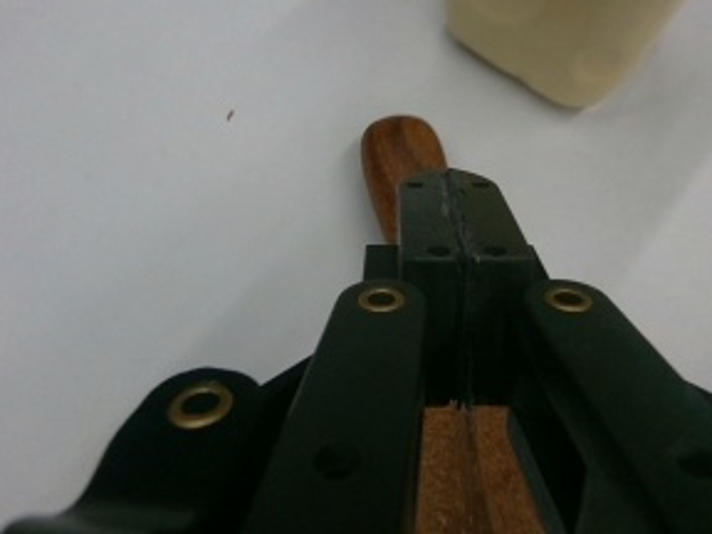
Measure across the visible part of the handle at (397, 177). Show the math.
Actual size ≈ 3.0 cm
Endpoints: (366, 187), (447, 163)
Apparent size = √((447 − 366)² + (187 − 163)²) = 84 px
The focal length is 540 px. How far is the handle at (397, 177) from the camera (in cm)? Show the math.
Depth = focal length × actual size ÷ apparent size = 540 × 3.0 ÷ 84 = 19.3 cm
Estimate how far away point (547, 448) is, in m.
0.072
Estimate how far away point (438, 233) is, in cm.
8.9
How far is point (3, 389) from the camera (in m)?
0.175
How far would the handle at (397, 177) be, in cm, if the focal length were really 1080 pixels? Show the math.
Depth = focal length × actual size ÷ apparent size = 1080 × 3.0 ÷ 84 = 38.6 cm
